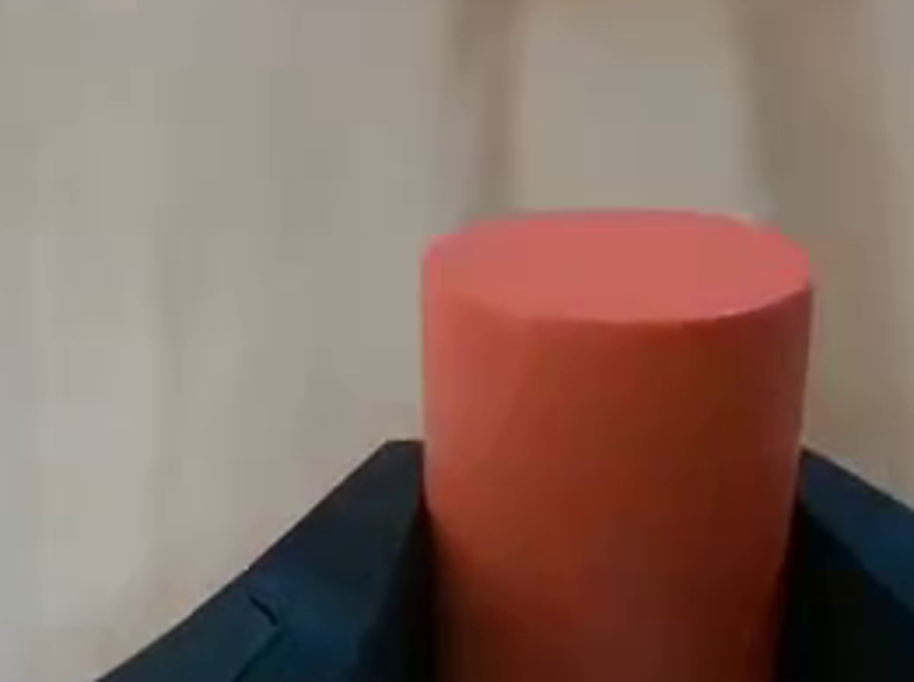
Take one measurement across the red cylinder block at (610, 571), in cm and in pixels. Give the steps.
Real size ≈ 2.6 cm
Endpoints: (435, 571), (782, 571)
Size in pixels = 782 - 435 = 347 px
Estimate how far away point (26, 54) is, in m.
0.179
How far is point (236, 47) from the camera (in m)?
0.181
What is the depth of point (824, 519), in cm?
8.6
